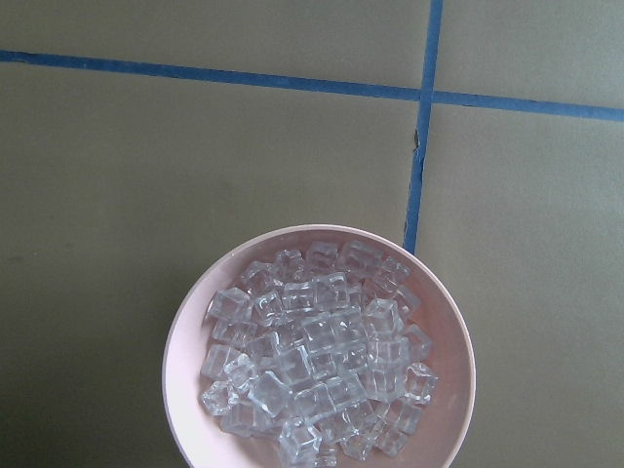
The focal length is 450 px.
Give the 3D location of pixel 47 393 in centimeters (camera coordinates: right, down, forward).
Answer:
(-23.2, 14.1, 39.3)

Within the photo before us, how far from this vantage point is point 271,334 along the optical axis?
13.36 inches

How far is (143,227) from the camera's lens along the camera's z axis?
1.272ft

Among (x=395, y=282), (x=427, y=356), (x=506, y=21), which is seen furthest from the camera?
(x=506, y=21)

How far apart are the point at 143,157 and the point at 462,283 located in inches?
11.53

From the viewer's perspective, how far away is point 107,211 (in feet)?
1.27

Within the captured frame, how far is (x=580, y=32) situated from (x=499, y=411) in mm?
329

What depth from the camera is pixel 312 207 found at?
15.16 inches

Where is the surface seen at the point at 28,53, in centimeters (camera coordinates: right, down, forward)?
(-24.3, -15.3, 38.3)

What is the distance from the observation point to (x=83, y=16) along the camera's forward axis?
38.1 centimetres

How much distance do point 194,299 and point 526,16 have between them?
35.2 cm

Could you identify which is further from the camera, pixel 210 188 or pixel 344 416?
pixel 210 188

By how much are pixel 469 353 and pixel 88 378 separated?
1.042ft

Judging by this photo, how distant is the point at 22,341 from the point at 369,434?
30.5 cm

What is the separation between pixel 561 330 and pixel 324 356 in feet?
0.70

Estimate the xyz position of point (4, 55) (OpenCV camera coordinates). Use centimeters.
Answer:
(-26.4, -15.2, 38.3)

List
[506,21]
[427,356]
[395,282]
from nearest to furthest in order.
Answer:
[395,282], [427,356], [506,21]

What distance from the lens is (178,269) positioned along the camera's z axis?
38.9 cm

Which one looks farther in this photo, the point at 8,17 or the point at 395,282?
the point at 8,17

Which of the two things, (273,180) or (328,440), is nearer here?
(328,440)

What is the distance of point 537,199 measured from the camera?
1.255 ft

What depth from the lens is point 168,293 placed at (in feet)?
1.28

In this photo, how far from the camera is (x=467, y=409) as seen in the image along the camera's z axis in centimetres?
29.0
